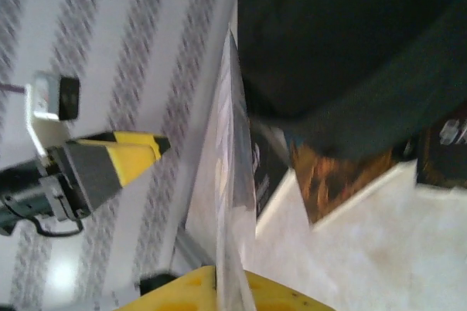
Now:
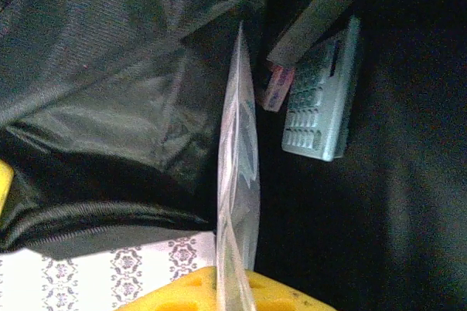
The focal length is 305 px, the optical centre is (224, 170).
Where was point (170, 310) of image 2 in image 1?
on the gripper
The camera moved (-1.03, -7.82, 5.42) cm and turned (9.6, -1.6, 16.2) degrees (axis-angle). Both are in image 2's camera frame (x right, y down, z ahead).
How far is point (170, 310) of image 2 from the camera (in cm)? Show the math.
Match in image 1: it moves with the camera, so can't triangulate
Estimated depth ≈ 7.3 cm
